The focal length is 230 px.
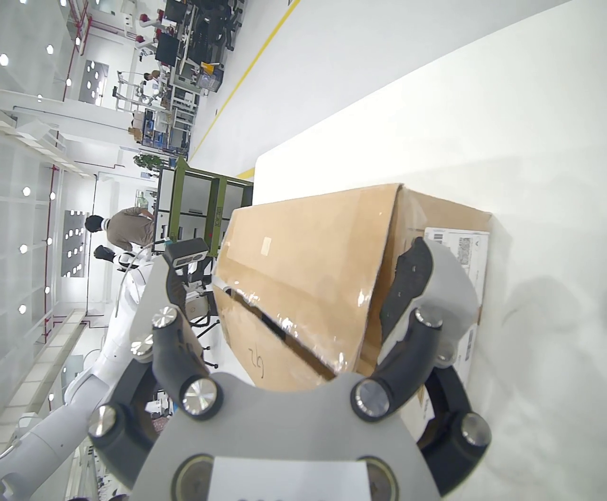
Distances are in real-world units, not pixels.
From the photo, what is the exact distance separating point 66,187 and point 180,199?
17.215 feet

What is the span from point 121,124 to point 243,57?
3.301 m

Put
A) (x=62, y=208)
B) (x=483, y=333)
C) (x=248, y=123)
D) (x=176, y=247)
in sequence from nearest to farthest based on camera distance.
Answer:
(x=483, y=333)
(x=176, y=247)
(x=248, y=123)
(x=62, y=208)

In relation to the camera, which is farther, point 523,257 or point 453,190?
point 453,190

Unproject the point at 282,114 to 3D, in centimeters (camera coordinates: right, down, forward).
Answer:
(-12.0, -113.7, 198.1)

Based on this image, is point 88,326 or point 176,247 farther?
point 88,326

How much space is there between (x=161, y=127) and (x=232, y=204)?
4.027m

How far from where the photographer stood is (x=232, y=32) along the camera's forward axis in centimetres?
333.4

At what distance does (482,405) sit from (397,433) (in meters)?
0.272

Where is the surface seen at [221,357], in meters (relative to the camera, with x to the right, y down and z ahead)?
(-0.933, 1.434, 2.813)

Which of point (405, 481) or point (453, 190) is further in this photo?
point (453, 190)

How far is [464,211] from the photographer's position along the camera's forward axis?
0.182 meters

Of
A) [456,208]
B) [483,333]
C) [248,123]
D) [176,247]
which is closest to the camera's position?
[456,208]

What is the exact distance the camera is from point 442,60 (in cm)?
25.8

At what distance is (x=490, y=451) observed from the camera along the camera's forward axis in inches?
8.09

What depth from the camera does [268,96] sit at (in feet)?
7.359

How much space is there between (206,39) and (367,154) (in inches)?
179.11

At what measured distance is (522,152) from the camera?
0.196m

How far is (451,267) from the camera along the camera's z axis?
0.080 metres

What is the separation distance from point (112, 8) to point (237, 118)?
4829mm

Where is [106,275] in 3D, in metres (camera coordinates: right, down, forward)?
(-4.350, 0.763, 5.098)

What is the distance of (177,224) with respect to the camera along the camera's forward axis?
1827 mm

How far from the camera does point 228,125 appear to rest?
328.2cm
